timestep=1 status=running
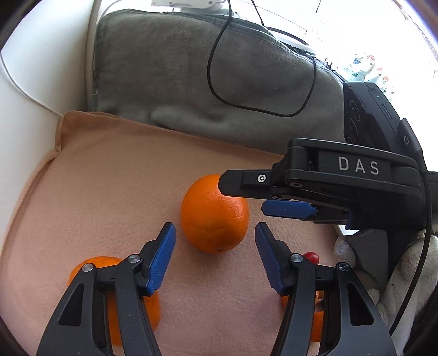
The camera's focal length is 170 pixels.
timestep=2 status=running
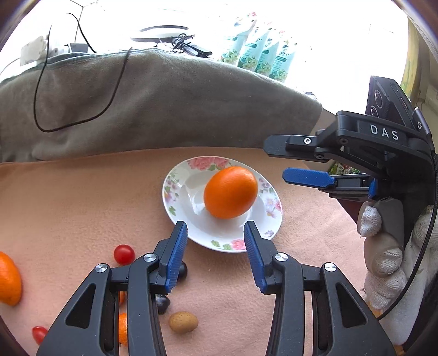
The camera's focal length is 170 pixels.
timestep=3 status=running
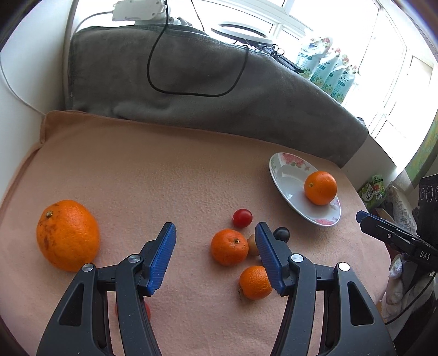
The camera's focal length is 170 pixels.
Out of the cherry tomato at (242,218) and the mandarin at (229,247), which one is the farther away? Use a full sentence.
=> Of the cherry tomato at (242,218) and the mandarin at (229,247), the more remote from the camera is the cherry tomato.
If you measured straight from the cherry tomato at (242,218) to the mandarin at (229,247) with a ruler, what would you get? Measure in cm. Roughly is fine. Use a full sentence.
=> The real-world distance between the cherry tomato at (242,218) and the mandarin at (229,247) is approximately 5 centimetres.
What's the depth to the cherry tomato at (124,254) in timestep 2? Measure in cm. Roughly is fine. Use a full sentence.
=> The depth at the cherry tomato at (124,254) in timestep 2 is 15 centimetres.
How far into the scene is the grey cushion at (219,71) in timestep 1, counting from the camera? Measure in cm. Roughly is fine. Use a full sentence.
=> From where the picture was taken, the grey cushion at (219,71) in timestep 1 is about 19 centimetres away.
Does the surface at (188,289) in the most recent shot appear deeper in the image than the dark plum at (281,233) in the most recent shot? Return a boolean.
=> False
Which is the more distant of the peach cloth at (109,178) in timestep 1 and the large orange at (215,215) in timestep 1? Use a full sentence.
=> Given the peach cloth at (109,178) in timestep 1 and the large orange at (215,215) in timestep 1, the farther one from the lens is the peach cloth.
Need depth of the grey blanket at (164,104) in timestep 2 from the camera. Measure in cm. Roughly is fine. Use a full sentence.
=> Along the camera's viewing axis, the grey blanket at (164,104) in timestep 2 is 24 centimetres out.
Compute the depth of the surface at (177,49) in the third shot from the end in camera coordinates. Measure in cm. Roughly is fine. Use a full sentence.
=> The surface at (177,49) in the third shot from the end sits 17 centimetres from the camera.
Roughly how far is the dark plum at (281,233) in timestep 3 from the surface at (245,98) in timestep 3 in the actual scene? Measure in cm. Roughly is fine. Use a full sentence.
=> distance from the dark plum at (281,233) in timestep 3 to the surface at (245,98) in timestep 3 is roughly 23 centimetres
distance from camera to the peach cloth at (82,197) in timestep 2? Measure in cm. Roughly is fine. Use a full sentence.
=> The peach cloth at (82,197) in timestep 2 appears at a camera distance of 19 centimetres.
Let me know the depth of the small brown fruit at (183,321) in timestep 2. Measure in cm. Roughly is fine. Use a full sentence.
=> From the look of it, the small brown fruit at (183,321) in timestep 2 is 11 centimetres from the camera.
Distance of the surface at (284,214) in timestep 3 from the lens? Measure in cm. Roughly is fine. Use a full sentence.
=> The surface at (284,214) in timestep 3 sits 25 centimetres from the camera.
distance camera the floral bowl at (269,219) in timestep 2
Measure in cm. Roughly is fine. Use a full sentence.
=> The z-distance from the camera to the floral bowl at (269,219) in timestep 2 is 23 centimetres.
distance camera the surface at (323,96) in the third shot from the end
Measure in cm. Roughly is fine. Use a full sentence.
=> Measured from the camera, the surface at (323,96) in the third shot from the end is 21 centimetres away.
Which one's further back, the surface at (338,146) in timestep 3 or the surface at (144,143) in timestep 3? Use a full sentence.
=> In terms of distance to the camera, between the surface at (338,146) in timestep 3 and the surface at (144,143) in timestep 3 the larger belongs to the surface at (338,146) in timestep 3.
